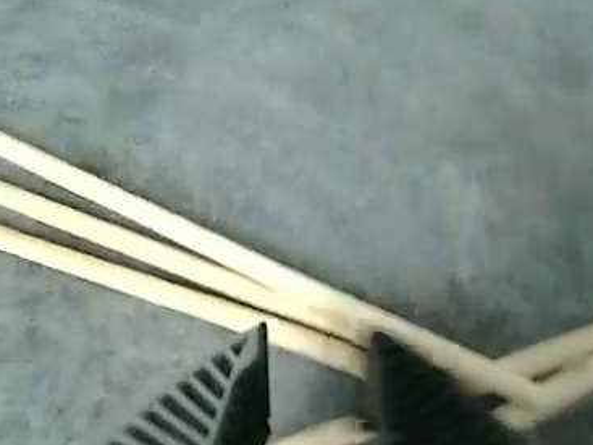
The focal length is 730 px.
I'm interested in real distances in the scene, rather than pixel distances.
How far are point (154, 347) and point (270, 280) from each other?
0.030 metres

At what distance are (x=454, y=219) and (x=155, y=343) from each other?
7.4cm

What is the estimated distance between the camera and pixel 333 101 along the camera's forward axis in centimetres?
18.2

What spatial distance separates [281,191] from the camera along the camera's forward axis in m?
0.176

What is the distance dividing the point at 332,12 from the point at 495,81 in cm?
4.7

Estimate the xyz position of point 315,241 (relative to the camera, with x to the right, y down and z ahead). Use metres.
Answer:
(0.005, 0.005, 0.170)

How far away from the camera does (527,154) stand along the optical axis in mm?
169

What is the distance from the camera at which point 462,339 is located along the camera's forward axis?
0.157m

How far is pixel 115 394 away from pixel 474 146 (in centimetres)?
10.0

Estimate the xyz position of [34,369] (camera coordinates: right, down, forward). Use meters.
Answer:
(-0.060, 0.034, 0.171)

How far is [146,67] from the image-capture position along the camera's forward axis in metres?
0.194

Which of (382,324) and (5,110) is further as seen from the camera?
(5,110)

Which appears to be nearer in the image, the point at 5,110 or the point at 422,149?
the point at 422,149

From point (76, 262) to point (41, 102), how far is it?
4.8cm

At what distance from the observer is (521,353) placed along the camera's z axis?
0.505 feet

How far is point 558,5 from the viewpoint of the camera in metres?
0.182

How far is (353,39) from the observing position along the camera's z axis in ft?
0.614

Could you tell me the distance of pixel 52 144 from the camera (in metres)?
0.190

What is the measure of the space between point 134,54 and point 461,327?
111 mm

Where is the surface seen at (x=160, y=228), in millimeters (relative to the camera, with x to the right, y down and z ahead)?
(-33, 2, 177)
